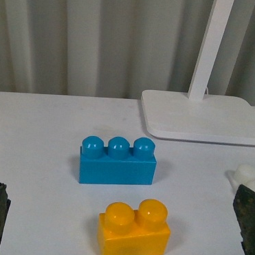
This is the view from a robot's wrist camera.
Estimate the real-world distance between the surface at 58,180 and the blue brick located at 117,161.
about 8.3 cm
Pick the farther one: the blue brick located at 117,161 or the surface at 40,5.
the surface at 40,5
Could you estimate how far the surface at 173,78 is from the camera?
about 64.4 cm
Can you estimate how far the surface at 10,9 is from the surface at 240,94?
about 54.7 cm
